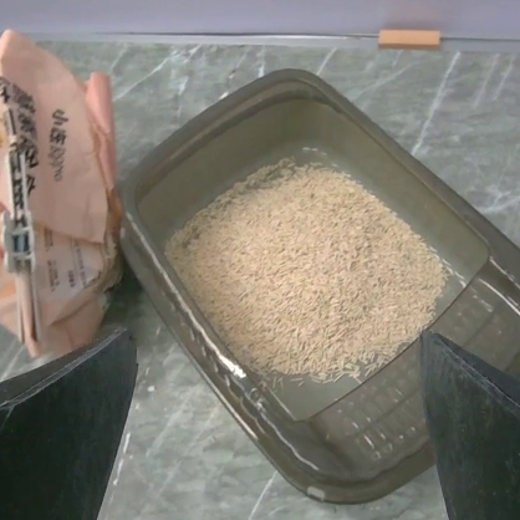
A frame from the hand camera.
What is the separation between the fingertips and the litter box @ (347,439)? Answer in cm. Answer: 22.0 centimeters
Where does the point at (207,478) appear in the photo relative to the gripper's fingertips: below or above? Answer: below
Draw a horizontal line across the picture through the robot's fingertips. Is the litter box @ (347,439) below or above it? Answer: below
